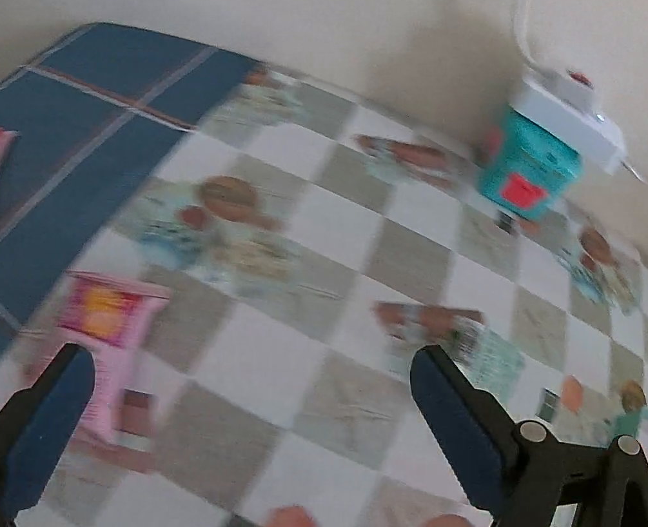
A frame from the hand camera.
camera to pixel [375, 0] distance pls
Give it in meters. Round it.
about 0.32 m
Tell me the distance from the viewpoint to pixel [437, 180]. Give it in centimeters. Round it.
about 36 cm
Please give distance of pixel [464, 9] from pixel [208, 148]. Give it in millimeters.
about 272 mm
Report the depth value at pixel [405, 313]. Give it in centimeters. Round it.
about 28 cm
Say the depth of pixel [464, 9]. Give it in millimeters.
about 295 mm
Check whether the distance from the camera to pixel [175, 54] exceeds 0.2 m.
yes
